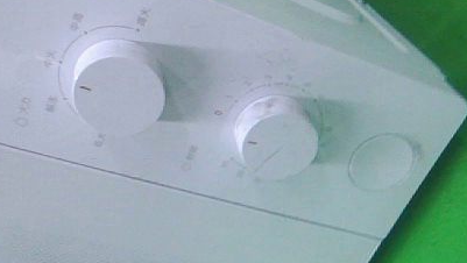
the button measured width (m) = 0.035
